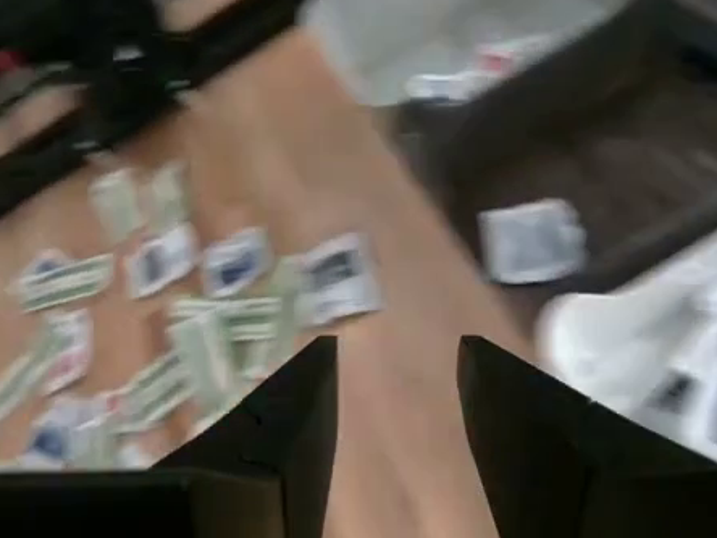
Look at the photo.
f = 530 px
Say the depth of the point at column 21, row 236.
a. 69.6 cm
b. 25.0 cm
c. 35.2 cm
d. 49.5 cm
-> d
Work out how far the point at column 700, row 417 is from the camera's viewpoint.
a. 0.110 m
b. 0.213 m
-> b
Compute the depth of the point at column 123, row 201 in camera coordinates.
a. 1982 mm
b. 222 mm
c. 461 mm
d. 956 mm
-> c
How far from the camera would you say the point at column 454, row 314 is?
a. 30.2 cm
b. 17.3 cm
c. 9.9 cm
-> a
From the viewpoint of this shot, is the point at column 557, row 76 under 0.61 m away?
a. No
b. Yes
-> b
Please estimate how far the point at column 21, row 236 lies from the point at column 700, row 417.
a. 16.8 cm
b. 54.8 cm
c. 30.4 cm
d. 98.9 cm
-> b
